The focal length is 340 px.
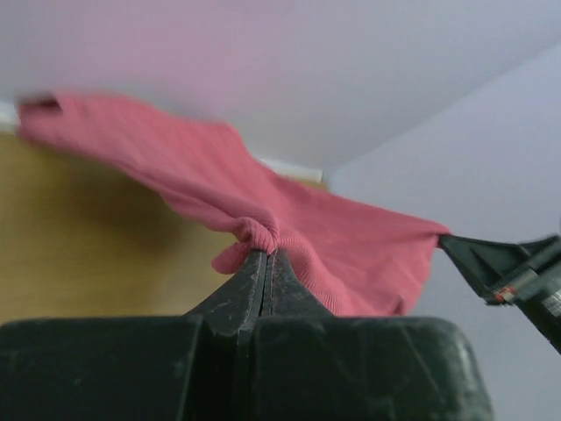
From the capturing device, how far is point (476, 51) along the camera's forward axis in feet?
1.986

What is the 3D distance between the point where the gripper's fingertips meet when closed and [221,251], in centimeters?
48.7

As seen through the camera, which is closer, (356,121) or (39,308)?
(39,308)

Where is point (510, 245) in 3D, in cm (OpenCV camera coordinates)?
(25.8, 3.4, 38.5)

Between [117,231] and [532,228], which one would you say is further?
[532,228]

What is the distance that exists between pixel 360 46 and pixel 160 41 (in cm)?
28.7

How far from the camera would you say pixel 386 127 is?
807 millimetres

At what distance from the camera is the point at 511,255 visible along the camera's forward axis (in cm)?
38.4

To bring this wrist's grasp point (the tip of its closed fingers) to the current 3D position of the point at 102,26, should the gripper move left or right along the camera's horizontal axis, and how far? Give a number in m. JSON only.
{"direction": "left", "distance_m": 0.193}

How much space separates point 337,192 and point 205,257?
20.71 inches

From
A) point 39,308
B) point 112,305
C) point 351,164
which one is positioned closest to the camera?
point 39,308

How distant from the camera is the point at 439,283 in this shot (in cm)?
81.2

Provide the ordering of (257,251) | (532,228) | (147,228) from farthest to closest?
(532,228)
(147,228)
(257,251)

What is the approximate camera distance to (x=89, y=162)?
50.7cm

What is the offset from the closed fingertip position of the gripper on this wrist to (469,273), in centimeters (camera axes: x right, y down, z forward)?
(22.0, 5.0, 24.2)

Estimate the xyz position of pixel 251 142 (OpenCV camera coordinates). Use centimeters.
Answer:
(-6.5, -15.0, 70.4)

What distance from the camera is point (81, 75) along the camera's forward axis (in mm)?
426

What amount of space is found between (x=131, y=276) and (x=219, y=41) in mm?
341

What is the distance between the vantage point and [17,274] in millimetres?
392

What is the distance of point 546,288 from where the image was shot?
0.356m

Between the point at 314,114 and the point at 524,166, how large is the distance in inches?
17.81

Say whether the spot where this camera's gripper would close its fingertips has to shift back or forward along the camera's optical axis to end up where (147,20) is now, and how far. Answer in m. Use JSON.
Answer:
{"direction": "forward", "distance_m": 0.230}

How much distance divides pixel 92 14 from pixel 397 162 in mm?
729

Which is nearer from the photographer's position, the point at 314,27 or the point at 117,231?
the point at 314,27

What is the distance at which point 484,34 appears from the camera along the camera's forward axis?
0.564 m

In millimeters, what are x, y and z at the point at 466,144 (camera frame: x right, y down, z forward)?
(419, -162, 776)
